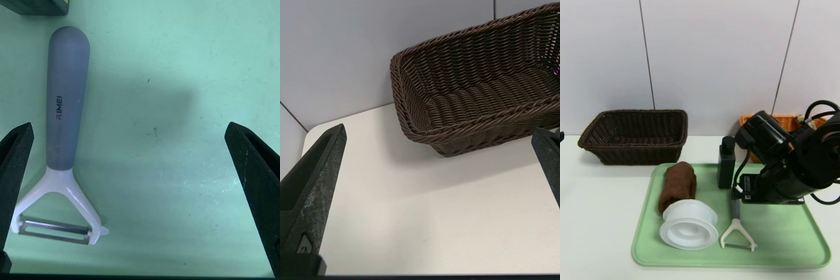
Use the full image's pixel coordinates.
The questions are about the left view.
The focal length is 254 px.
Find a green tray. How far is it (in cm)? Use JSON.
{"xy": [205, 77], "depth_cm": 15.9}
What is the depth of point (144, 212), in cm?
18.1
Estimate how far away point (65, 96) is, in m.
0.15
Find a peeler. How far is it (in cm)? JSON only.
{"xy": [66, 116], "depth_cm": 15.2}
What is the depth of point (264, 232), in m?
0.10
